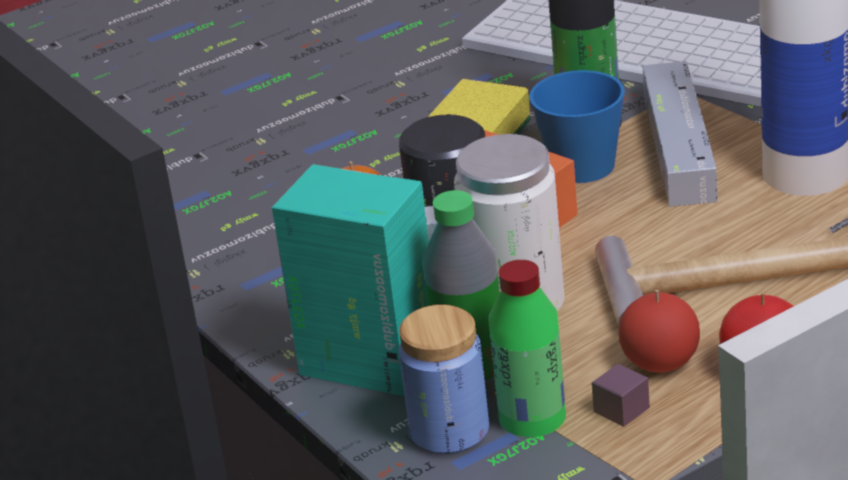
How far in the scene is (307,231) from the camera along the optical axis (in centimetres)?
162.1

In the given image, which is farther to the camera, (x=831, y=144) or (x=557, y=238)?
(x=831, y=144)

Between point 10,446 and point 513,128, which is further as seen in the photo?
point 513,128

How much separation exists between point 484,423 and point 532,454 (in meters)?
0.044

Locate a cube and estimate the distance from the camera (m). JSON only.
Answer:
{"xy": [620, 395], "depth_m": 1.595}

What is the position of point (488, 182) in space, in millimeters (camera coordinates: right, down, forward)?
(51, -45, 1658)

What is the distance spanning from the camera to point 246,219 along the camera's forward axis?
6.314 ft

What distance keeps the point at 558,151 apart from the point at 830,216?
24.8 cm

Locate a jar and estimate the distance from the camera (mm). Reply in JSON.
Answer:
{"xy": [443, 379], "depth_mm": 1562}

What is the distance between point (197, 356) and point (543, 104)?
0.753 meters

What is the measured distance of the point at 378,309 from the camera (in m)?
1.632

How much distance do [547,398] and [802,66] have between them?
0.401 m

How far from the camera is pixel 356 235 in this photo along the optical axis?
5.253ft

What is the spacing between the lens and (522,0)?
86.77 inches

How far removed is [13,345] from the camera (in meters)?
1.525

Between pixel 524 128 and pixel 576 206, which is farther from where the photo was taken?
pixel 524 128

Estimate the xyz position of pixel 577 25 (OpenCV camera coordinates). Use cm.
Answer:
(13.9, -19.4, 191.5)

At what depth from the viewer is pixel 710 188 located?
6.092ft

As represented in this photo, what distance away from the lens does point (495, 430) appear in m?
1.625
